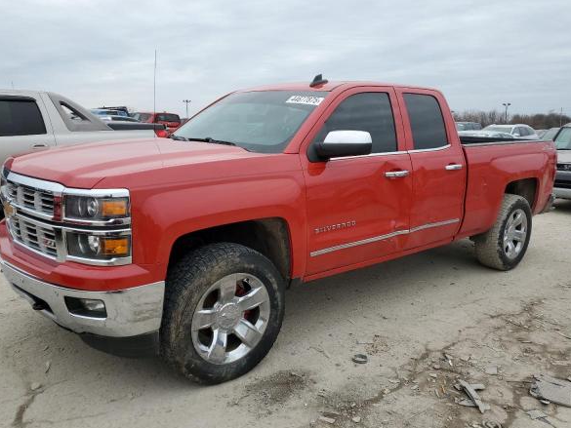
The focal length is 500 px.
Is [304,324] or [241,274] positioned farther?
[304,324]

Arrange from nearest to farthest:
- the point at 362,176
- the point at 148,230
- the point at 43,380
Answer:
the point at 148,230 < the point at 43,380 < the point at 362,176

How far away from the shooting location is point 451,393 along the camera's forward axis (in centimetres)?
298

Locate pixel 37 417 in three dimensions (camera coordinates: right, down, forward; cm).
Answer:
(-132, 109, 264)

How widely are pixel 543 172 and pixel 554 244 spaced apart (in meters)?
1.58

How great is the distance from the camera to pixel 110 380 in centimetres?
304

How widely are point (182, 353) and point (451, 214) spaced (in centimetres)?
277

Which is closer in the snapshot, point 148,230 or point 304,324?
point 148,230

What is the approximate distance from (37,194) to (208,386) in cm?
147

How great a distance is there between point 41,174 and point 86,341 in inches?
37.7

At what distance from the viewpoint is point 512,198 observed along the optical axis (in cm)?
529

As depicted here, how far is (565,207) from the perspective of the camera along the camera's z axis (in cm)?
1011

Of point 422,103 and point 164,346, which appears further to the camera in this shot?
point 422,103

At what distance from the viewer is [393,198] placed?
12.7 ft

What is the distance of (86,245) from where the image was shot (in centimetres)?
253

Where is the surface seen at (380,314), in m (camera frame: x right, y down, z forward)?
(0.78, 0.83, 4.13)

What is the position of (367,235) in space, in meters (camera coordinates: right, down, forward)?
(0.61, 0.16, 3.72)

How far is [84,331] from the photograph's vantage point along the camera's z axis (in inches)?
104

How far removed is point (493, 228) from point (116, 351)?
3.96m

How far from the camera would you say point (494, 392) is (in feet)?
9.84

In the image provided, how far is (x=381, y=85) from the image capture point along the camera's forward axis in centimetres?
408

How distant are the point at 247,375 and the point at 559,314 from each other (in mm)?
2782

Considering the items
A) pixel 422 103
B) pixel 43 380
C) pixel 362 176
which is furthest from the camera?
pixel 422 103
